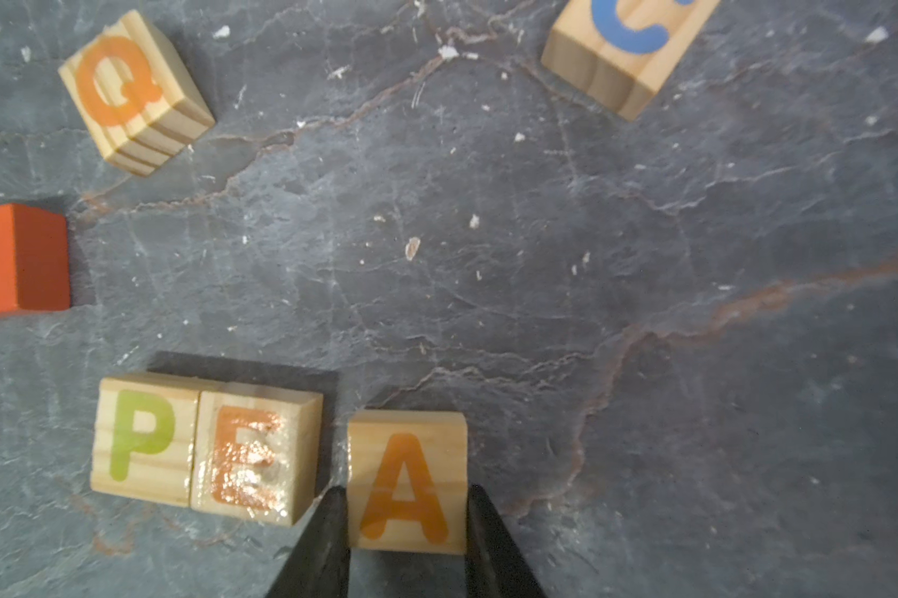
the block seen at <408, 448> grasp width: 28 millimeters
